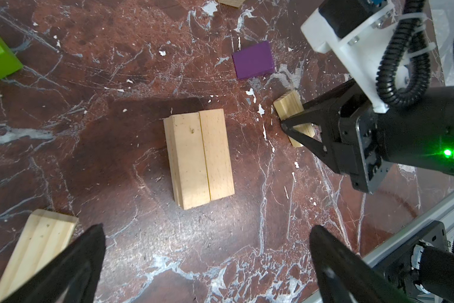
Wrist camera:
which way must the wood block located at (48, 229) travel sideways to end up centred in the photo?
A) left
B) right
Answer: B
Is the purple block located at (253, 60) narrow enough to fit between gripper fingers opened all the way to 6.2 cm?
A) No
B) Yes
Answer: B
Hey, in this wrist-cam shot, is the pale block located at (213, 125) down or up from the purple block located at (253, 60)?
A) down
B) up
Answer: A
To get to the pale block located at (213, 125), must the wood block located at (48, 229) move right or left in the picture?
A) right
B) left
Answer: A
